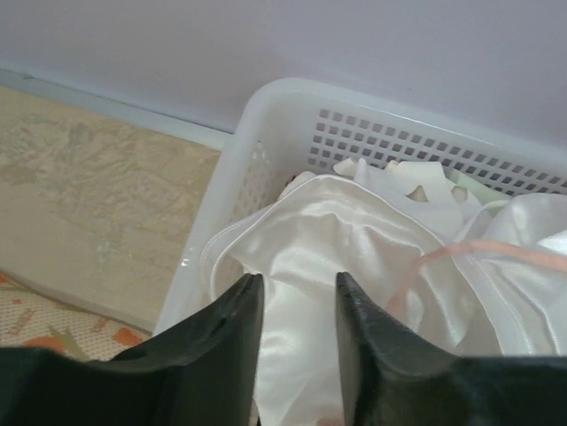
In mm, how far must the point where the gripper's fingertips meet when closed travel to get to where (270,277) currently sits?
63

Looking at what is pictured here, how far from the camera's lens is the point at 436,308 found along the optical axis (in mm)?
154

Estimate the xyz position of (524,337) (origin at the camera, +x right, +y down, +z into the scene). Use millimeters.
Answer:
(96, 50, 142)

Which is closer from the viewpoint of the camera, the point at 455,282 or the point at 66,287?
the point at 455,282

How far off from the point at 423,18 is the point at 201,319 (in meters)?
0.200

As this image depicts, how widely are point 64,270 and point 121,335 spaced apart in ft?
0.270

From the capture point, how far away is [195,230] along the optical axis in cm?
23.6

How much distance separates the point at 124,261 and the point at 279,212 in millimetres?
186

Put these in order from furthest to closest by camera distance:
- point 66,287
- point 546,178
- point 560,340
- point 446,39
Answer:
point 66,287
point 546,178
point 446,39
point 560,340

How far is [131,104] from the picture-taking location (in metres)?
0.386

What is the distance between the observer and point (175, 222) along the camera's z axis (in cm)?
34.7

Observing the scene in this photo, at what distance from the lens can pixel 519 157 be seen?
272 mm

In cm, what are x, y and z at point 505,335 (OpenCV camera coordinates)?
(8.7, 4.8, 14.1)

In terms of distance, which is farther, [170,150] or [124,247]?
[170,150]

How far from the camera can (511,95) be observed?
0.236 meters

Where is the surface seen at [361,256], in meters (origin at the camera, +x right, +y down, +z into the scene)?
(0.037, 0.021, 0.180)

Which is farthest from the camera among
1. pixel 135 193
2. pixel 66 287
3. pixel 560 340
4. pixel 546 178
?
pixel 135 193

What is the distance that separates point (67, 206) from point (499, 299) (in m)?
0.342

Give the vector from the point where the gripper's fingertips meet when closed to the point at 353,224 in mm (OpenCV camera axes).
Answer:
(28, -20, 37)

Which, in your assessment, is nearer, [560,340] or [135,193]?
[560,340]

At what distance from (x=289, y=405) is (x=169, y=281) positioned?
6.79 inches

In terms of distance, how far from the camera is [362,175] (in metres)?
0.268

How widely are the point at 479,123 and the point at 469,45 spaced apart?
0.243ft

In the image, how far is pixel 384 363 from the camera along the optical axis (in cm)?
6.2

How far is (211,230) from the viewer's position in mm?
238

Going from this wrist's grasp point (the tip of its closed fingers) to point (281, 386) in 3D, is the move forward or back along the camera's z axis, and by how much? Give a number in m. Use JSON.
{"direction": "forward", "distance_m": 0.042}

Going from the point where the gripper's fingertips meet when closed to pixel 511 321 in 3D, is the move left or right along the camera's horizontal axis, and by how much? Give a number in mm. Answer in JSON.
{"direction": "right", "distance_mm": 84}
